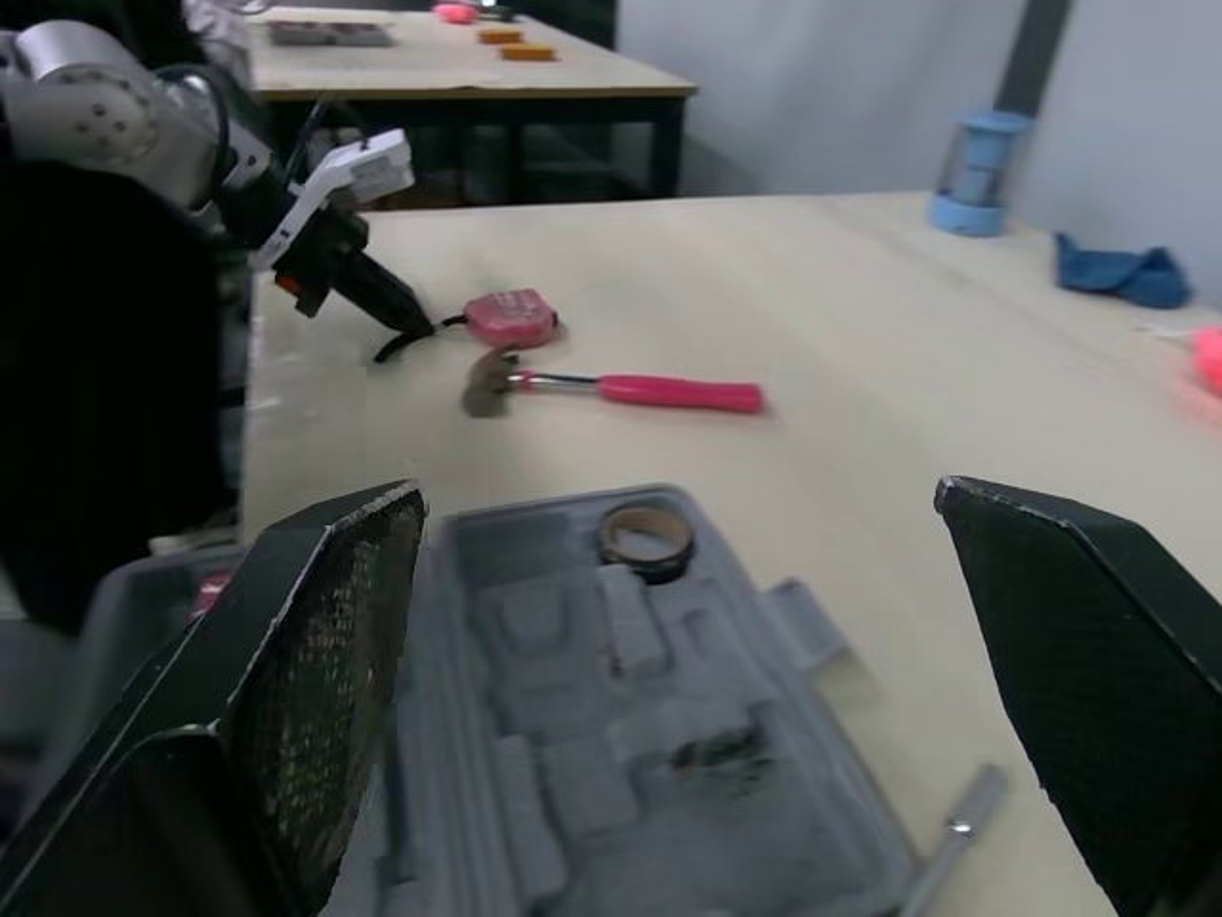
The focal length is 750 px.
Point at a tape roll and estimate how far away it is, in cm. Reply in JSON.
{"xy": [646, 520], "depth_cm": 33.9}
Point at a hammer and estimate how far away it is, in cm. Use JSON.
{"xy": [499, 373], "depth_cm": 45.2}
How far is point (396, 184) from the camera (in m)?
0.457
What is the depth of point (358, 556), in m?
0.078
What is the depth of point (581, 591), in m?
0.313
